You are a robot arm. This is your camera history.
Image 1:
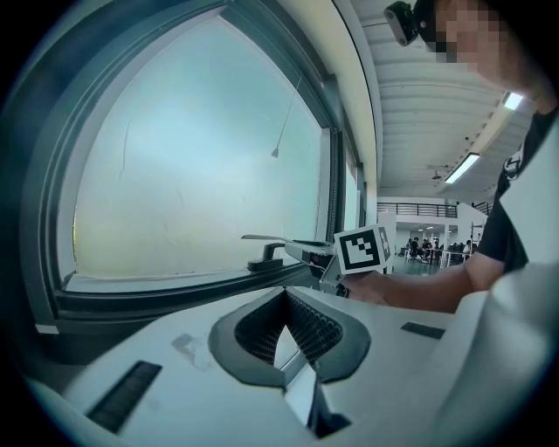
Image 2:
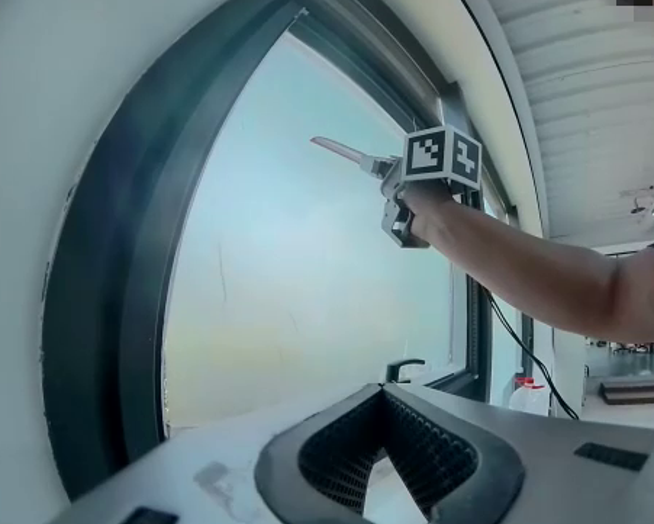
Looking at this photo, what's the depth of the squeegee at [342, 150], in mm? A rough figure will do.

390

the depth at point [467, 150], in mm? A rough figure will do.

213

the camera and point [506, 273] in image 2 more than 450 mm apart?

Nope.

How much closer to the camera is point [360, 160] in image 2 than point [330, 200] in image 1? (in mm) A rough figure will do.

299

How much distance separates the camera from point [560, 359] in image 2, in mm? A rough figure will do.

1674

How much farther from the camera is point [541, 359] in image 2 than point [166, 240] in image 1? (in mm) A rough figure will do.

1697

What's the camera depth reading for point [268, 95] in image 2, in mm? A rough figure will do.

377

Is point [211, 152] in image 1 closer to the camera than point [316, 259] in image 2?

Yep.

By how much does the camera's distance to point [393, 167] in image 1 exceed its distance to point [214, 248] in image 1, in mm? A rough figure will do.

1943

